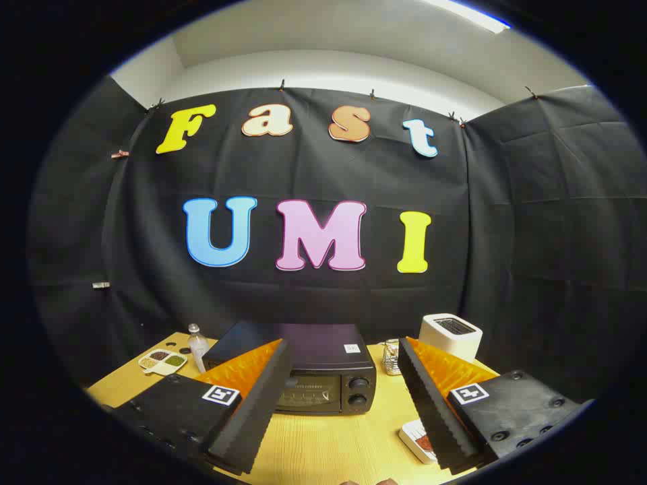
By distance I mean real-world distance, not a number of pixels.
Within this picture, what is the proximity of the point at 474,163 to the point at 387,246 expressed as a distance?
791mm

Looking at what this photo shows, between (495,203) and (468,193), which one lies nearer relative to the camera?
(495,203)

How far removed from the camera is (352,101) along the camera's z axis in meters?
0.937

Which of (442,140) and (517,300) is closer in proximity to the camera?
(517,300)

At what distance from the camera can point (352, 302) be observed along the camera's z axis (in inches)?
34.00

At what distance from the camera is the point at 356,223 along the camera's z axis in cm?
89.4

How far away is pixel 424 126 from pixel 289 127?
2.441 ft

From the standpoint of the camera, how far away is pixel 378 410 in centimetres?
34.1

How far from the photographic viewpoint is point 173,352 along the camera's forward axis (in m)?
0.537

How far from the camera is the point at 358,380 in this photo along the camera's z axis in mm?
313

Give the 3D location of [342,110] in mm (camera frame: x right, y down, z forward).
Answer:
(73, -763, 923)

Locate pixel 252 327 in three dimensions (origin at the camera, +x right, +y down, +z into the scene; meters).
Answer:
(-0.189, 0.247, 0.513)

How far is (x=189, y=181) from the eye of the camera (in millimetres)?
814

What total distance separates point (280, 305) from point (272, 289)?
7.7 centimetres

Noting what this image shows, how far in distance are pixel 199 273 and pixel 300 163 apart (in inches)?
26.51

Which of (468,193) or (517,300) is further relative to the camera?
(468,193)

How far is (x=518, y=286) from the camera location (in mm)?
705
